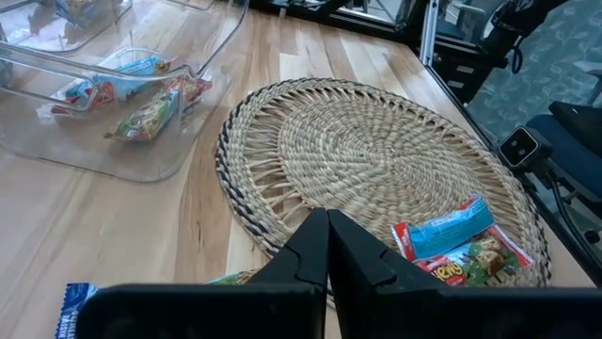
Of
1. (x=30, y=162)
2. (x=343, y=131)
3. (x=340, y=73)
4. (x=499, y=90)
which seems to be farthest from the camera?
(x=499, y=90)

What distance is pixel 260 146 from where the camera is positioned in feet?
1.055

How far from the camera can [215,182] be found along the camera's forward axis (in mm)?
277

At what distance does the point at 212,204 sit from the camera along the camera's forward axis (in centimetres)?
25.9

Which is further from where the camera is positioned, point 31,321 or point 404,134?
point 404,134

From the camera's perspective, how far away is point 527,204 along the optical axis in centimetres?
36.1

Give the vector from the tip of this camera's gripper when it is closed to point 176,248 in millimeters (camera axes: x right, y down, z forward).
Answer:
(-103, 37, 113)

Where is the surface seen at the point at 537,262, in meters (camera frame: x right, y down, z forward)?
(0.233, 0.089, 0.299)

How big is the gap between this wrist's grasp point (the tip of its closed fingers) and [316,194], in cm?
18.2

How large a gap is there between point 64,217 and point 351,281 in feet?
0.772

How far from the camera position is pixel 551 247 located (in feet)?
1.071

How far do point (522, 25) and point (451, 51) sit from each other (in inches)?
6.64

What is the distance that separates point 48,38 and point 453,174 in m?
0.532

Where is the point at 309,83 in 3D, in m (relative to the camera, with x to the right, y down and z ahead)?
(0.009, -0.130, 0.445)

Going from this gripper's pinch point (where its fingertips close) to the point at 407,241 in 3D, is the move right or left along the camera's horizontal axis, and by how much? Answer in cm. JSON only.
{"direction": "right", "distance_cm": 7.9}

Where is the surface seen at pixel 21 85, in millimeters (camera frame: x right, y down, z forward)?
(-272, -84, 291)

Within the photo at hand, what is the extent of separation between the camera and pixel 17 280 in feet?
0.600

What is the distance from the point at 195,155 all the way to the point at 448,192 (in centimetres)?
27.8

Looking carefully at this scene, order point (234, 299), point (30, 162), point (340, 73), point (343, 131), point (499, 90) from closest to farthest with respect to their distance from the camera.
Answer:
point (234, 299) < point (30, 162) < point (343, 131) < point (340, 73) < point (499, 90)

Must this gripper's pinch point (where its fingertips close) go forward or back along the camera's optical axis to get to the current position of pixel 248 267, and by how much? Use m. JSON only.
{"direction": "forward", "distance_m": 0.116}

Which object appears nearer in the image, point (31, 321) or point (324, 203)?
point (31, 321)

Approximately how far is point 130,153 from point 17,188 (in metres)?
0.081

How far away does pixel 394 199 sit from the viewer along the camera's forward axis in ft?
1.041

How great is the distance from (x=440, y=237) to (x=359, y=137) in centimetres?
15.7

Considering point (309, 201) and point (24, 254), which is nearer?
point (24, 254)

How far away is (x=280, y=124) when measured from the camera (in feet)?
1.172

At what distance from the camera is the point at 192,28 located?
50.2cm
